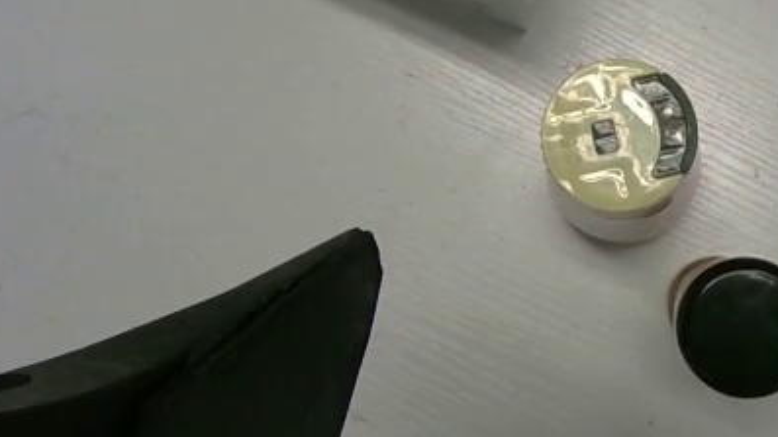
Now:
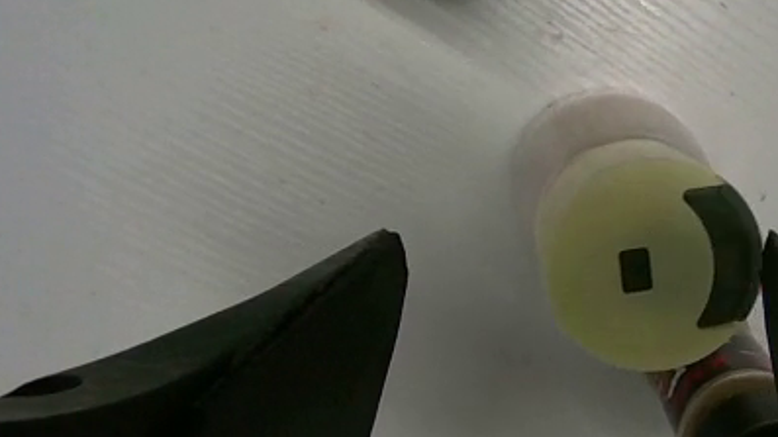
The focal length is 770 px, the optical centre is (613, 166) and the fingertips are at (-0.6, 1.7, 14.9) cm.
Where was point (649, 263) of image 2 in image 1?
[612, 129]
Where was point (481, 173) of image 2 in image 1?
[526, 171]
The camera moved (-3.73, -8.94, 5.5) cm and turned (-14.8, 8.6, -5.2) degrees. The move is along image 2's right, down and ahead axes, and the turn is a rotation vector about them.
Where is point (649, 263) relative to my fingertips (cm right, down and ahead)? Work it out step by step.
Same point in image 1: (612, 129)
Lens distortion: small
With the camera's turn undone = (612, 129) rotated by (14.8, -8.6, 5.2) degrees = (505, -85)
Disparity in y = -85 - 263 = -348 px
Pixels from centre = -85 - 166 = -251 px
Depth = (focal length × move down - pixels from centre × move ahead) / disparity = (770 × (-8.94) - (-251) × 5.5) / (-348) = (-6883.8 - (-1380.5)) / (-348) = -5503.3 / (-348) = 15.8 cm
Right of the camera = (x - centre x) × depth / focal length = (649 - 613) × 15.8 / 770 = 0.7 cm
Down from the camera = (y - centre y) × depth / focal length = (263 - 166) × 15.8 / 770 = 2.0 cm
From the fingertips = (right, down, depth) - fingertips = (0.7, 2.0, 15.8) - (-0.6, 1.7, 14.9) = (1.3, 0.3, 0.9) cm
If I closed now, would that point be between the fingertips? yes
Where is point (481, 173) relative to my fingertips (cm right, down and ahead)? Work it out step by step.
Same point in image 1: (526, 171)
Lens distortion: small
With the camera's turn undone = (526, 171) rotated by (14.8, -8.6, 5.2) degrees = (410, -49)
Disparity in y = -49 - 173 = -222 px
Pixels from centre = -49 - 166 = -215 px
Depth = (focal length × move down - pixels from centre × move ahead) / disparity = (770 × (-8.94) - (-215) × 5.5) / (-222) = (-6883.8 - (-1182.5)) / (-222) = -5701.3 / (-222) = 25.7 cm
Right of the camera = (x - centre x) × depth / focal length = (481 - 613) × 25.7 / 770 = -4.4 cm
Down from the camera = (y - centre y) × depth / focal length = (173 - 166) × 25.7 / 770 = 0.2 cm
From the fingertips = (right, down, depth) - fingertips = (-4.4, 0.2, 25.7) - (-0.6, 1.7, 14.9) = (-3.8, -1.5, 10.8) cm
If I closed now, would that point be between the fingertips? no
